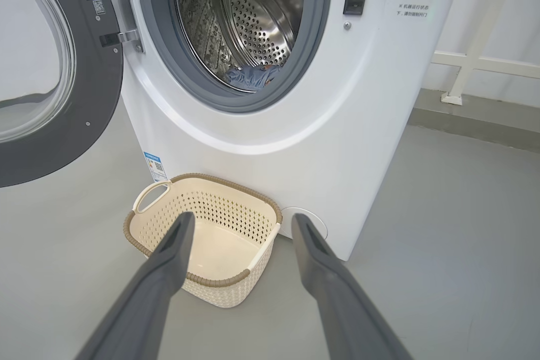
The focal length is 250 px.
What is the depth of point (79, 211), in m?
0.670
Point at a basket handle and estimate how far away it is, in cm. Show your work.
Location: (167, 183)
Edges: (132, 209), (169, 180)
Span in the image = √((169 - 132)² + (209 - 180)²) = 47 px
True span ≈ 9.6 cm
Distance = focal length · true span / span in the image = 250 · 9.6 / 47 = 51.1 cm
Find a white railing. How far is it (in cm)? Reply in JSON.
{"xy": [469, 61], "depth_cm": 69.3}
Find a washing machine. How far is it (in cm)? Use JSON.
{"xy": [292, 133], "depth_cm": 38.6}
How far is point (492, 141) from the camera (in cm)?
77.7
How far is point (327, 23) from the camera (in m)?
0.279
